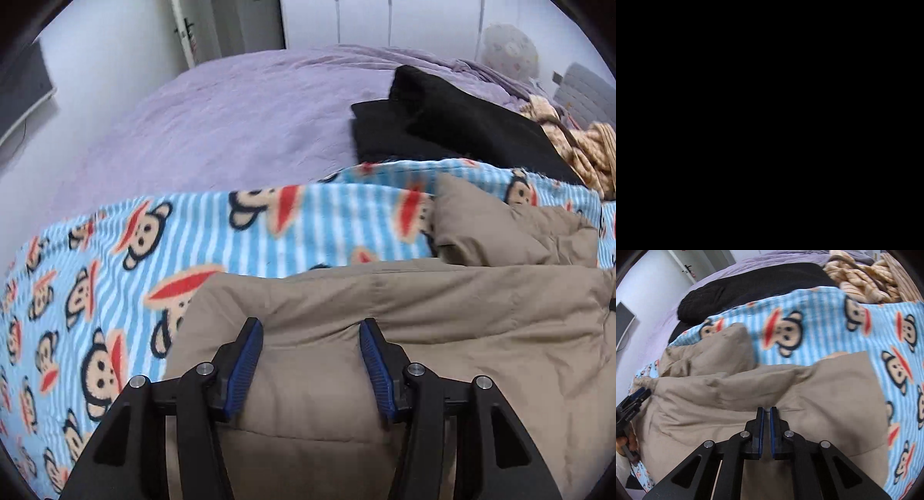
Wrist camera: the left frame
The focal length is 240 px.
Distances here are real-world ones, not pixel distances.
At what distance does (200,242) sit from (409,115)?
282mm

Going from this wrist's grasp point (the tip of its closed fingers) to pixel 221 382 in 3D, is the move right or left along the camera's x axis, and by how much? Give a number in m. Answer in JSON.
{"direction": "left", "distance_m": 0.030}

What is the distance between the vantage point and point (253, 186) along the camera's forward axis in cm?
24.6

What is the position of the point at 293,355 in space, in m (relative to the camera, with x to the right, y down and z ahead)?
(-0.008, 0.045, 0.110)

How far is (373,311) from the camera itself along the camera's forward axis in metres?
0.115

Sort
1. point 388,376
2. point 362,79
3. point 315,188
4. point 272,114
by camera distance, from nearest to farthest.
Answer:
point 388,376 → point 315,188 → point 272,114 → point 362,79

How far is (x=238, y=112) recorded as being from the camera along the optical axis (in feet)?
1.214

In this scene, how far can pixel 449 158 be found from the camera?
0.651 feet

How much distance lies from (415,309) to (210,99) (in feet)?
1.980

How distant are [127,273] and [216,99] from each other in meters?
0.463

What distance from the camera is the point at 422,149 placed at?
0.671 feet

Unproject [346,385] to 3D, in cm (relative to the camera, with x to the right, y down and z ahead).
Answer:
(1.7, 5.6, 9.7)

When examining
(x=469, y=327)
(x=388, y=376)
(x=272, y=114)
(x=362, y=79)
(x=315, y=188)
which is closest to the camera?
(x=388, y=376)

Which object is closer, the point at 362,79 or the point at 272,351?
the point at 272,351

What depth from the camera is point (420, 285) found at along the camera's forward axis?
0.370 feet

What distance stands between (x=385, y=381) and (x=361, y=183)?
0.175 m

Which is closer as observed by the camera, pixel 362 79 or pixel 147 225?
pixel 147 225

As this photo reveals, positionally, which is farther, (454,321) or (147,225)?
(147,225)

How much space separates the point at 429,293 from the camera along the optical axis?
0.365ft

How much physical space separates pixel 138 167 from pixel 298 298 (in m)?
0.392

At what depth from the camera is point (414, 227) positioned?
0.631ft

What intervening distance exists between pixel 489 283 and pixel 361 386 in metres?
0.093

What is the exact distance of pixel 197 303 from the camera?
0.463 ft

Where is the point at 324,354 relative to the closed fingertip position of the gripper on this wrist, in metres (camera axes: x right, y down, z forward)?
(0.008, 0.010, -0.021)

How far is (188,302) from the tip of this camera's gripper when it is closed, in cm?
10.3

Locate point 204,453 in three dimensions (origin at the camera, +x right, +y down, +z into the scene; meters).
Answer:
(-0.025, 0.046, 0.039)

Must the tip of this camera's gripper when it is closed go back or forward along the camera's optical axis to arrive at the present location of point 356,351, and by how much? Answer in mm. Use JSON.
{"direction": "back", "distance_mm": 22}
